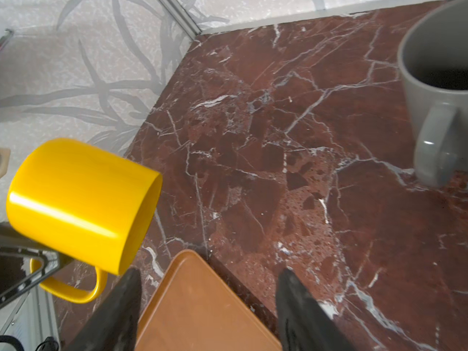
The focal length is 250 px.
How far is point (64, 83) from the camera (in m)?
0.596
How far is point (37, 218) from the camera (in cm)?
17.7
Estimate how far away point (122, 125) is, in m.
0.704
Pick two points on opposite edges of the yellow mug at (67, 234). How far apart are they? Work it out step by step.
Actual size ≈ 12.3 cm
Edge pixels: (46, 290), (101, 150)
Size in the image = √((101 − 46)² + (290 − 150)²) = 150 px
